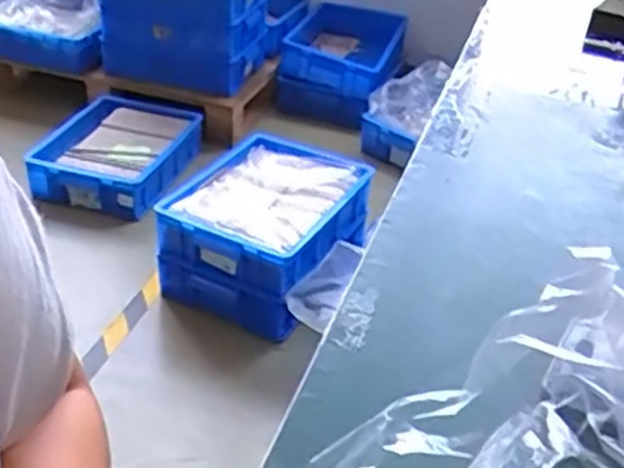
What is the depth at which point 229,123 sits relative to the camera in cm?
229.4

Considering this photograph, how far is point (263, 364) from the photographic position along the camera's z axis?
1.560m

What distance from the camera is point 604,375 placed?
0.299 metres

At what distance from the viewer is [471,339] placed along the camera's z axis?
0.447m

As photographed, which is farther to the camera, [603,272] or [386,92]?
[386,92]

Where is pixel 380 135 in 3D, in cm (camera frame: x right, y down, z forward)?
(19.8, -28.6, 232.3)

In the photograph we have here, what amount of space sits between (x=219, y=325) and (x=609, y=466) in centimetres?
138.8

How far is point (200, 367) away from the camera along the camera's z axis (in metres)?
1.566

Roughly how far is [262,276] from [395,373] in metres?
1.097

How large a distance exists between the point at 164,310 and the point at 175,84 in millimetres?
880

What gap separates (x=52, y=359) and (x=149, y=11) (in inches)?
82.52

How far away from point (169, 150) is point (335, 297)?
83.3cm

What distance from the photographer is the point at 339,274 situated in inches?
58.97

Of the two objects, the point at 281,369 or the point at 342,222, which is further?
the point at 342,222

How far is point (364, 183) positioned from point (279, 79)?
96.8 cm

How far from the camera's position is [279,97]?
104.43 inches

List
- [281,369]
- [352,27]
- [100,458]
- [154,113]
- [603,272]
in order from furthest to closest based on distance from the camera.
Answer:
[352,27]
[154,113]
[281,369]
[100,458]
[603,272]

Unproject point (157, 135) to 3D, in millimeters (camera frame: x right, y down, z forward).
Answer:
(-423, -271, 2171)

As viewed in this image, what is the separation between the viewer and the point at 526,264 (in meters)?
0.517

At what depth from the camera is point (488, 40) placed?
55.24 inches

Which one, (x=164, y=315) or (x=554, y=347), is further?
(x=164, y=315)

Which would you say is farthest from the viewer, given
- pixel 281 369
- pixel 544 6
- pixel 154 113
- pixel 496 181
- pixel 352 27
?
pixel 352 27

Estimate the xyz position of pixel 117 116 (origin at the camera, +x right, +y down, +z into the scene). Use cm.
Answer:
(-54.6, -33.0, 221.7)
